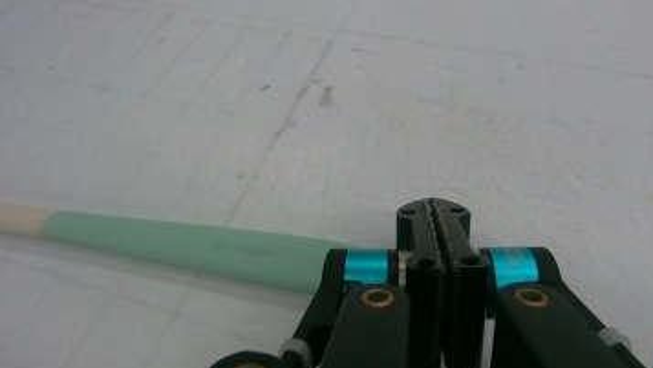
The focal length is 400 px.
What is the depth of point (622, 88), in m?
0.145
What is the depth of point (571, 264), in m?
0.110
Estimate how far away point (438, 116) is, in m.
0.141
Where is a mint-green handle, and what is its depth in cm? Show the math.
Position in the image: (183, 246)
Opposite edges: (192, 269), (198, 225)
Apparent size = √((198 - 192)² + (269 - 225)²) = 44 px
Actual size ≈ 1.4 cm
Depth = focal length × actual size / apparent size = 400 × 1.4 / 44 = 12.7 cm
